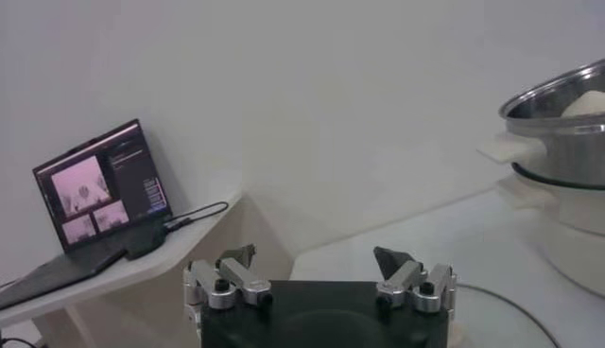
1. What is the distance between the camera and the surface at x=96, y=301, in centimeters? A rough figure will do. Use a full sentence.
The distance from the camera to the surface at x=96, y=301 is 92 cm.
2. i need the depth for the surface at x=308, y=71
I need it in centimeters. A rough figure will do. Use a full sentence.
The estimated depth of the surface at x=308, y=71 from the camera is 69 cm.
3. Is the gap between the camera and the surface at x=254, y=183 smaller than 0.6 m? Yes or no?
No.
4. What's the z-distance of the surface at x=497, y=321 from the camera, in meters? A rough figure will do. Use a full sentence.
The camera sees the surface at x=497, y=321 at a depth of 0.38 m.
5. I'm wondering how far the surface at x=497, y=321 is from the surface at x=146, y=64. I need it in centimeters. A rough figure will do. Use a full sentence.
The estimated distance from the surface at x=497, y=321 to the surface at x=146, y=64 is 84 cm.
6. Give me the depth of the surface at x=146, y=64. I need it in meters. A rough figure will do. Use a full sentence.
The surface at x=146, y=64 sits 0.73 m from the camera.
